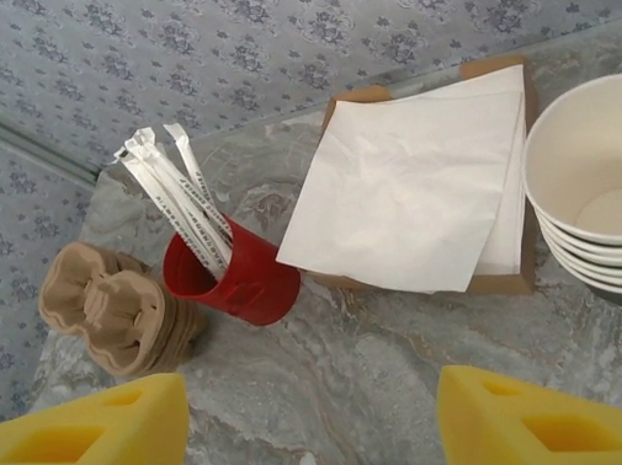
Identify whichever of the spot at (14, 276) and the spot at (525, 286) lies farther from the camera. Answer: The spot at (14, 276).
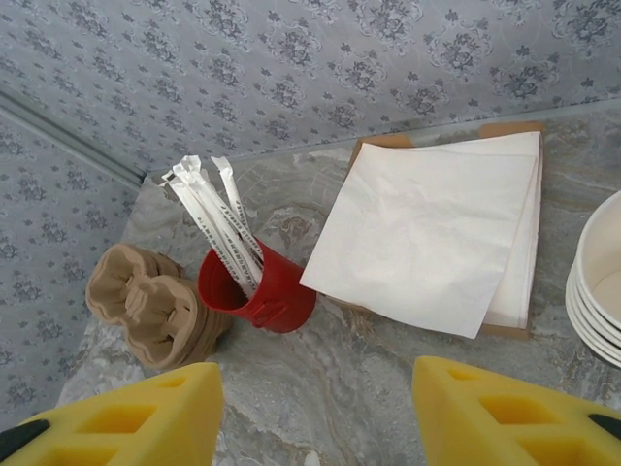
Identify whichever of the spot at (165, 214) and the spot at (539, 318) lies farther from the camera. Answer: The spot at (165, 214).
